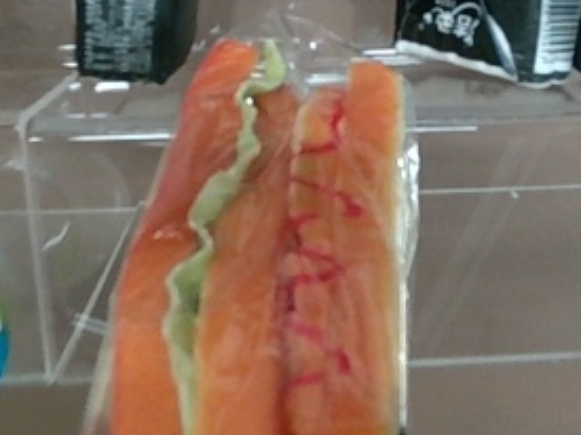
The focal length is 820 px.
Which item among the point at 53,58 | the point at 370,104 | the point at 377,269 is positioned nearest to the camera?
the point at 377,269

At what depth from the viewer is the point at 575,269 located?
39.1 centimetres

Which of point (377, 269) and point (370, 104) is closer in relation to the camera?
point (377, 269)

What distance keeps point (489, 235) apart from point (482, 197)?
1.9 cm

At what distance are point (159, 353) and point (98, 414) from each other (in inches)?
0.52

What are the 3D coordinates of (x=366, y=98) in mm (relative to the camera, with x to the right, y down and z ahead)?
(17, -26, 176)

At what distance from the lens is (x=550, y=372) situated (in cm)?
41.5

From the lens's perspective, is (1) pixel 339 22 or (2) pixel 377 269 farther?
(1) pixel 339 22

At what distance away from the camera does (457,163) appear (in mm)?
374

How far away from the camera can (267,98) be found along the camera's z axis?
18.3cm

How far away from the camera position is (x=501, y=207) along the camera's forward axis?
1.252 ft

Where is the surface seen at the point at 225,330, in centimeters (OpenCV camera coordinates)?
(-1.1, 1.8, 13.8)

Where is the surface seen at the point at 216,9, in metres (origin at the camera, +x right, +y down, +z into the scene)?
(-0.032, -0.089, 0.343)

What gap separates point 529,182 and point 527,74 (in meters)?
0.16

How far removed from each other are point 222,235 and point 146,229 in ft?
0.05

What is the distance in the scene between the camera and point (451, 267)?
1.278 feet

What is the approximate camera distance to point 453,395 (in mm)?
418

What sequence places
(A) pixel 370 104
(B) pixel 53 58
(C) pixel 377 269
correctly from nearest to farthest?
(C) pixel 377 269, (A) pixel 370 104, (B) pixel 53 58

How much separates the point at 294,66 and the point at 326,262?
2.60 inches

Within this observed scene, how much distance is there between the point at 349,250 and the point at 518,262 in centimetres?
26.4

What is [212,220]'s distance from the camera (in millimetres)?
157

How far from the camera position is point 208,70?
19.2 centimetres
